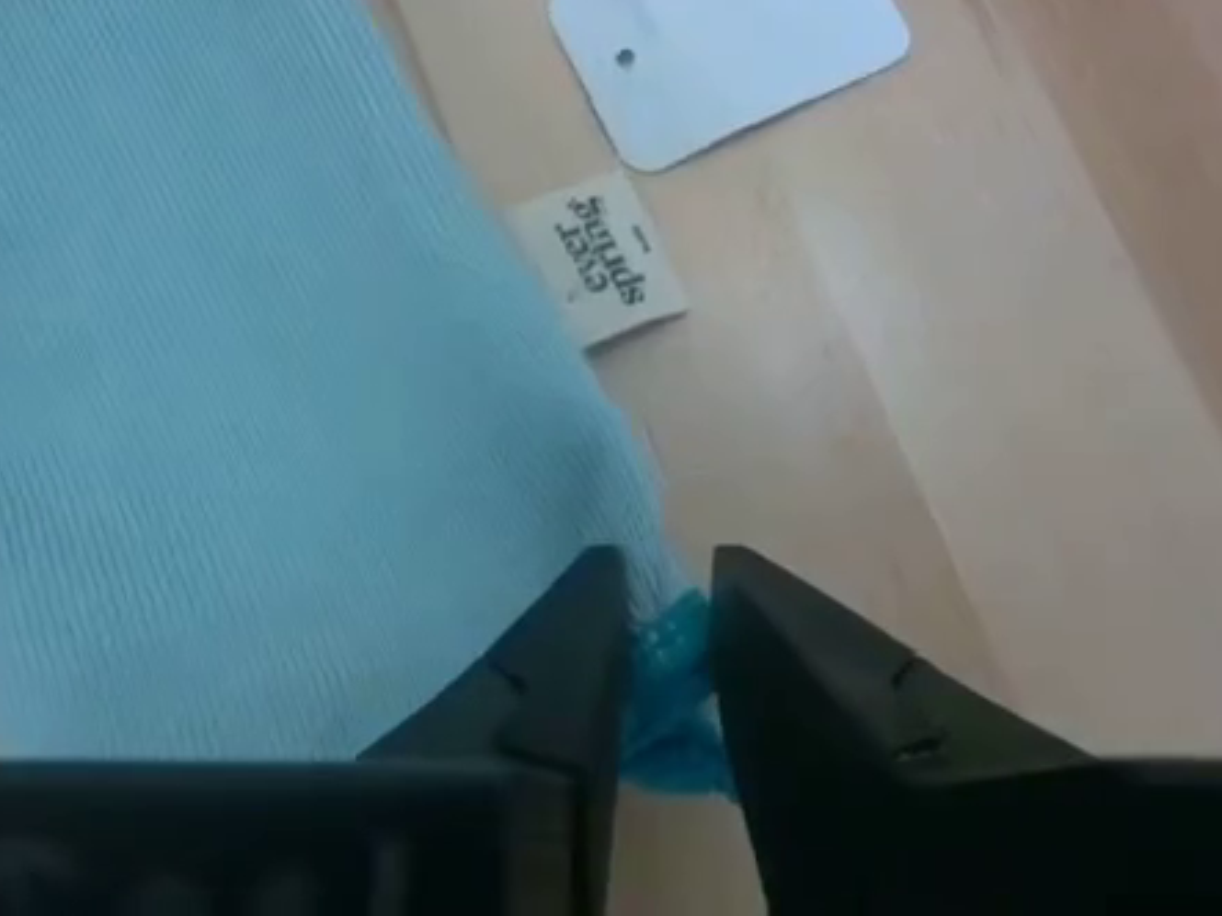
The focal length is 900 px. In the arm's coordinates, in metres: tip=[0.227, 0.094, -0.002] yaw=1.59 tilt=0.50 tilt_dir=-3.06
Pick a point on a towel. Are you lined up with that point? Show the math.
Towel: pixel (668, 682)
Where the gripper would land: (662, 573)
Offset right in the picture ≈ 0.001 m
Offset up in the picture ≈ -0.012 m
Picture right, in the arm's axes = (cos(yaw), sin(yaw)) = (cos(1.59), sin(1.59)) = (-0.019, 1.000)
Picture up, in the arm's axes = (-sin(yaw), cos(yaw)) = (-1.000, -0.019)
Move = offset right × picture right + offset up × picture up = 0.001 × (-0.019, 1.000) + (-0.012) × (-1.000, -0.019) = (0.012, 0.001) m
New position = tip + move = (0.227, 0.094) + (0.012, 0.001) = (0.239, 0.095) m
Length of the move = √(0.012² + 0.001²) = 0.012 m
Lined up (within 0.02 m)? 0.012 < 0.02, so yes
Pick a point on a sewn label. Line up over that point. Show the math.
Sewn label: pixel (608, 263)
Where the gripper would land: (662, 573)
Offset right in the picture ≈ -0.007 m
Offset up in the picture ≈ 0.046 m
Picture right, in the arm's axes = (cos(yaw), sin(yaw)) = (cos(1.59), sin(1.59)) = (-0.019, 1.000)
Picture up, in the arm's axes = (-sin(yaw), cos(yaw)) = (-1.000, -0.019)
Move = offset right × picture right + offset up × picture up = -0.007 × (-0.019, 1.000) + 0.046 × (-1.000, -0.019) = (-0.046, -0.008) m
New position = tip + move = (0.227, 0.094) + (-0.046, -0.008) = (0.181, 0.086) m
Length of the move = √((-0.046)² + (-0.008)²) = 0.047 m
Lined up already (within 0.02 m)? 0.047 ≥ 0.02, so no
